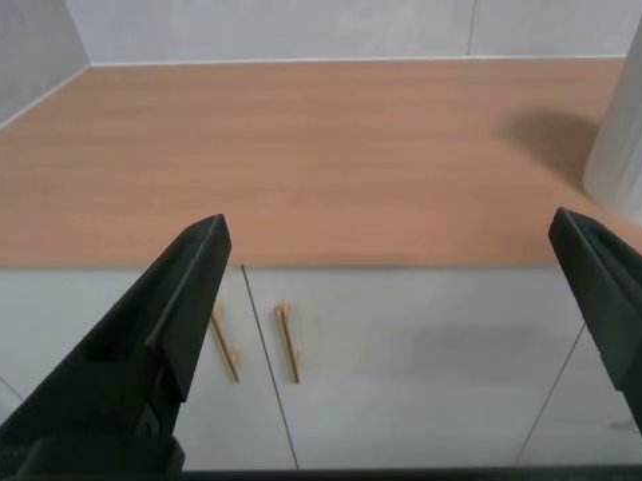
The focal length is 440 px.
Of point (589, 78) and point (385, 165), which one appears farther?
point (589, 78)

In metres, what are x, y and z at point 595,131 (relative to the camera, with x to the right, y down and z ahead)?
(0.395, -0.158, 0.596)

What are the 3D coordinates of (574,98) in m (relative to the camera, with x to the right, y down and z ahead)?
(0.423, -0.239, 0.695)

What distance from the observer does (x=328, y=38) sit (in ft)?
2.859

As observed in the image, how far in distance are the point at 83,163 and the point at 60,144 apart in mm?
81

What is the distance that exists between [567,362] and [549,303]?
0.478 feet

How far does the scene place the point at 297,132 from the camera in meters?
0.643

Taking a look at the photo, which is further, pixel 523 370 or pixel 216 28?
pixel 216 28

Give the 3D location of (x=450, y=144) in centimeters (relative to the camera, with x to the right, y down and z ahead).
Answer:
(17.7, -13.1, 58.8)

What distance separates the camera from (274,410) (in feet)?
2.301

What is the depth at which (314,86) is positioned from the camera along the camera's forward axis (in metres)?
0.797

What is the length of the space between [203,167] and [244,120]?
144 mm

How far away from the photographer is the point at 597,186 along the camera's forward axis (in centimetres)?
46.1

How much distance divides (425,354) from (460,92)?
0.452 meters

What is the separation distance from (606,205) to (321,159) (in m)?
0.342

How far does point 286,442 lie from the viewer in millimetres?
791

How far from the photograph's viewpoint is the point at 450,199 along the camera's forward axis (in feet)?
1.597

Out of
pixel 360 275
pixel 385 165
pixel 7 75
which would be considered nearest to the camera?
pixel 360 275

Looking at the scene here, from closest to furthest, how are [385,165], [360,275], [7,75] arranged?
[360,275], [385,165], [7,75]

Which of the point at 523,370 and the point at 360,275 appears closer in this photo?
the point at 360,275

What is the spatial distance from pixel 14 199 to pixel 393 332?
0.483m

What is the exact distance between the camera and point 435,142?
0.597 meters

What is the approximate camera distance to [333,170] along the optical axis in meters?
0.553
